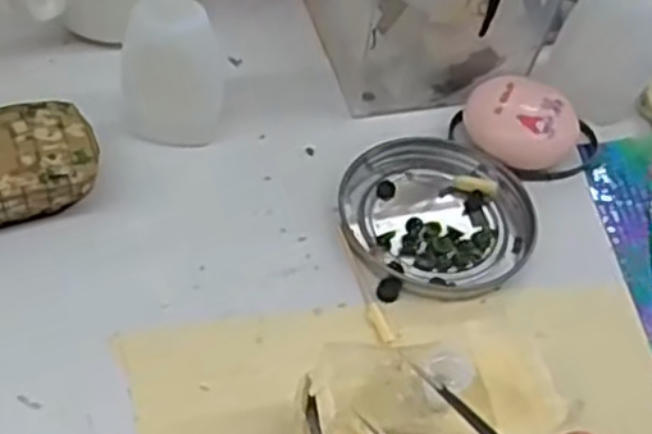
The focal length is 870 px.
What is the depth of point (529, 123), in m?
0.376
